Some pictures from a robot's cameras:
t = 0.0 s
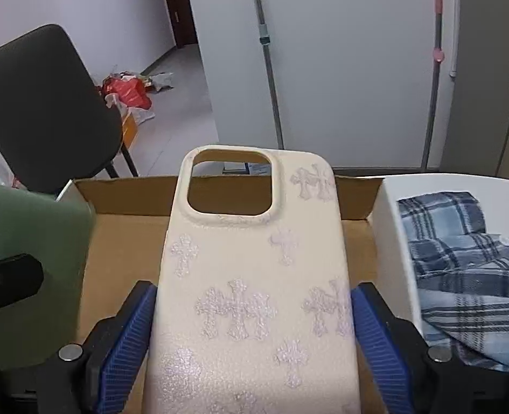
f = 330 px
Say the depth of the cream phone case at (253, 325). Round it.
around 0.11m
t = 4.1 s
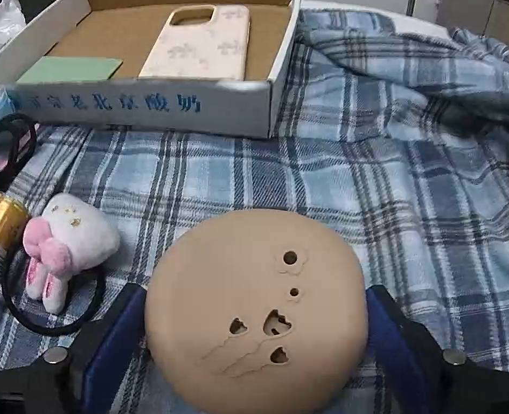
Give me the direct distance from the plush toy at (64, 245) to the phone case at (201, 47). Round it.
around 0.17m
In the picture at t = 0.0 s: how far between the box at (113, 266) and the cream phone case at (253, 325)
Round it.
around 0.16m
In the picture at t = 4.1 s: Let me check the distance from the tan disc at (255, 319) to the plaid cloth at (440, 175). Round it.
around 0.13m
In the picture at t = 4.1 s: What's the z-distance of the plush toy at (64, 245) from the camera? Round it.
around 0.11m
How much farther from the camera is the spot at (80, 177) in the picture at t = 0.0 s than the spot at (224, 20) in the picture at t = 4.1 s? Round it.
0.73m
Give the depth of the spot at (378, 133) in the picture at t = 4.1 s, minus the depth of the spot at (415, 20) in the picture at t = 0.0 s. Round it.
-0.73m
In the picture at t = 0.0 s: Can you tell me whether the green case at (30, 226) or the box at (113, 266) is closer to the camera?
the green case
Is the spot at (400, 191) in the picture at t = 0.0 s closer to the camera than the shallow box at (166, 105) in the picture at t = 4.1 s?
no
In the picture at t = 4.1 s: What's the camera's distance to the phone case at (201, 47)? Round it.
around 0.22m
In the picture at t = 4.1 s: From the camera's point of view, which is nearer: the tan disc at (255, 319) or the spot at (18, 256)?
the tan disc at (255, 319)
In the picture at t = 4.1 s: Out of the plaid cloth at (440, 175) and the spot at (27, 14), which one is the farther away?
the spot at (27, 14)
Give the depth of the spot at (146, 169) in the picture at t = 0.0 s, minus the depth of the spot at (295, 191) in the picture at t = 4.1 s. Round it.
1.58m
